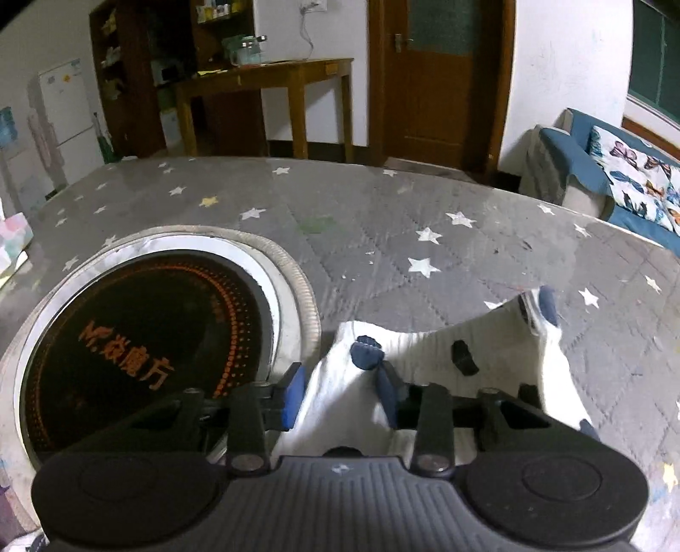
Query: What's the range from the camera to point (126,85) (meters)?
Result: It's roughly 2.281 meters from the lens.
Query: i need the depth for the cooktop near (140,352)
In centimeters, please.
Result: Estimated at 19.3 centimeters.
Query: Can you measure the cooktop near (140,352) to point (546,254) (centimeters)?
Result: About 35.7 centimeters, straight-line.
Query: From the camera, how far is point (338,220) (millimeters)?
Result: 297 millimeters or so.
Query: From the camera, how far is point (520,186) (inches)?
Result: It's roughly 64.6 inches from the lens.
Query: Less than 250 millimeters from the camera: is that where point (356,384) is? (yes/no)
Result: Yes
